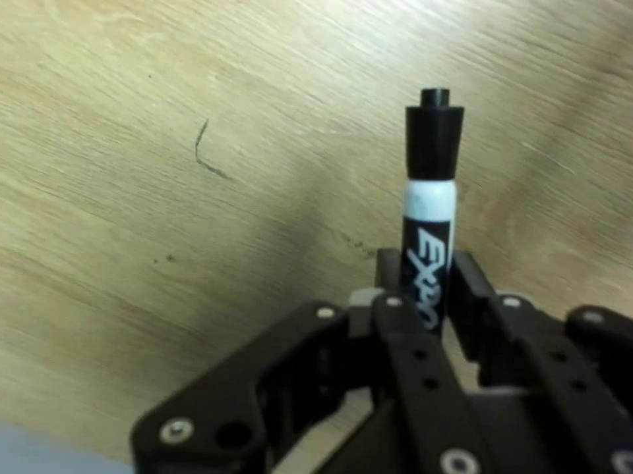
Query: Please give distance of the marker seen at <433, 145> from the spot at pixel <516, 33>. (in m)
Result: 0.170m
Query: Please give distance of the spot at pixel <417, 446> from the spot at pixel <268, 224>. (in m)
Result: 0.263m
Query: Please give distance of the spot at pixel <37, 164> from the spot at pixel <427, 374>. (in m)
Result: 0.309m
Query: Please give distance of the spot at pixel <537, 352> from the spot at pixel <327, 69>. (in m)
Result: 0.230m
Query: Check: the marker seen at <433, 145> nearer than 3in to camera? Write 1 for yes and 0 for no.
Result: 0
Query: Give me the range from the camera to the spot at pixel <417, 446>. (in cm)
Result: 7.1cm
